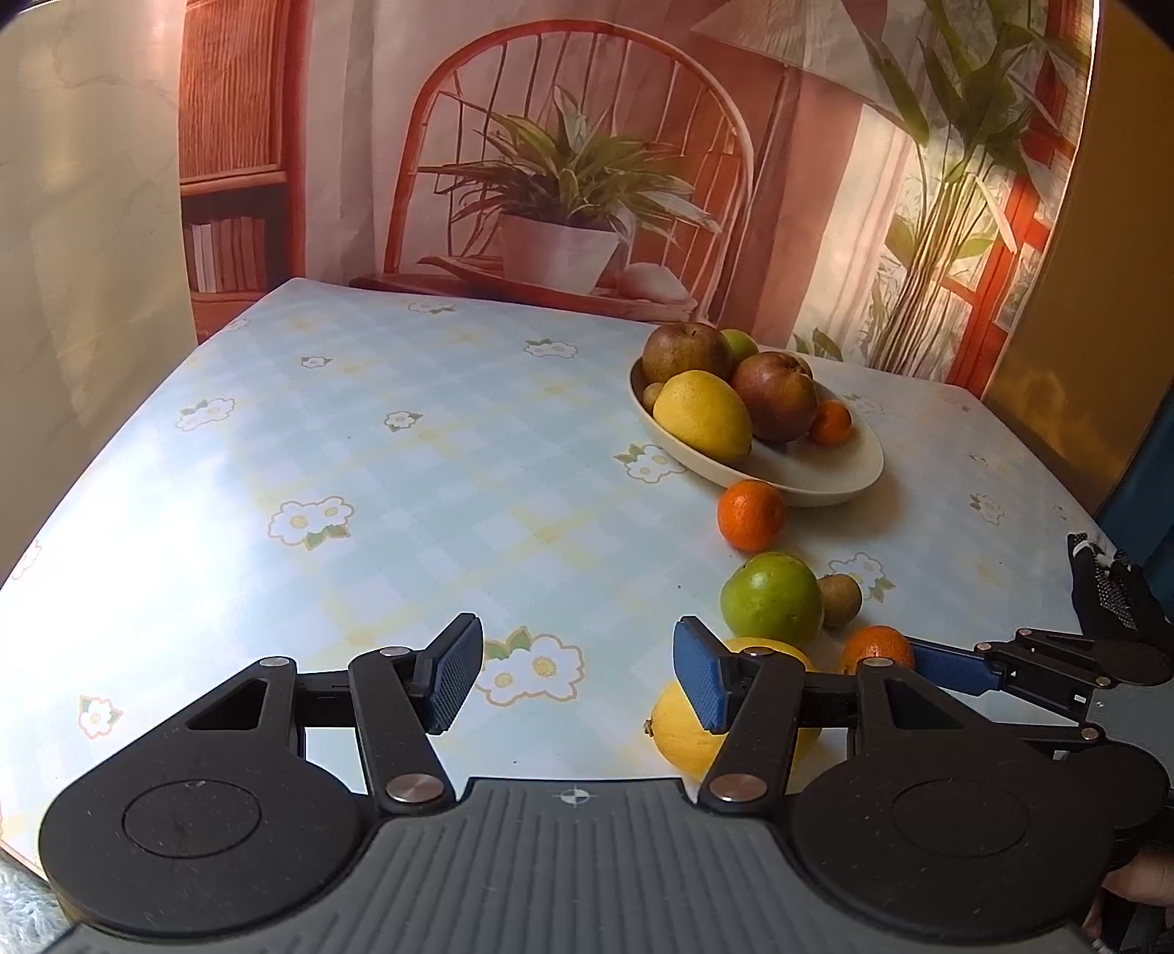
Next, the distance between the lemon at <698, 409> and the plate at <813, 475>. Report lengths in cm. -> 11.0 centimetres
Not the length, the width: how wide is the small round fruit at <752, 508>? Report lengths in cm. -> 3.6 centimetres
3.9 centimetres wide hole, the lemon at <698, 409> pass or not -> no
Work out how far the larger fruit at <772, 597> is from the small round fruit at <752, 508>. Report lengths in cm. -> 6.8 centimetres
